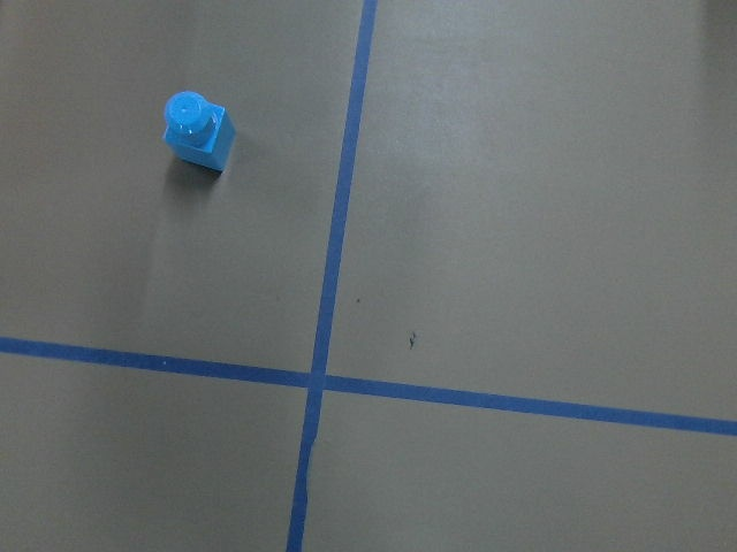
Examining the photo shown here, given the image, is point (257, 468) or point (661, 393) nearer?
point (257, 468)

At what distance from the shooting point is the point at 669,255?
1.249 feet

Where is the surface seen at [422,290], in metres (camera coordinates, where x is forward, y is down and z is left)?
(0.366, 0.011, -0.036)

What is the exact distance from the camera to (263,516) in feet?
1.125

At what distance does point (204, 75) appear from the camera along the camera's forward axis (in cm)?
37.4

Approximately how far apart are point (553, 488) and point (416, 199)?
0.217m

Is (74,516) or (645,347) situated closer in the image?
(74,516)

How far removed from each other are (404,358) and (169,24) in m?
0.287

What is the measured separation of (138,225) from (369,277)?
0.159 m

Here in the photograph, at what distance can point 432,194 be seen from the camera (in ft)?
1.228

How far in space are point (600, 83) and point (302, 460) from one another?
1.122 feet

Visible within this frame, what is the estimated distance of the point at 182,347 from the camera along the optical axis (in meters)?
0.352

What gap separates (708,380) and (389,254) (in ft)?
0.789

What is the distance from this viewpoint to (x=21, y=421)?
340 millimetres

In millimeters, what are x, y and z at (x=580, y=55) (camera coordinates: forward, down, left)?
(393, -162, -156)

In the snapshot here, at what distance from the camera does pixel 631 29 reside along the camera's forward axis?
39.9 cm

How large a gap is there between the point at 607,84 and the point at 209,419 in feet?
1.208

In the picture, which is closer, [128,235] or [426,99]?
[128,235]

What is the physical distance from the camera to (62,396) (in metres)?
0.343

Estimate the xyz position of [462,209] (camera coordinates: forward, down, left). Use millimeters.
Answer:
(374, -45, -65)

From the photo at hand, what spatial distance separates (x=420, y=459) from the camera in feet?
1.160
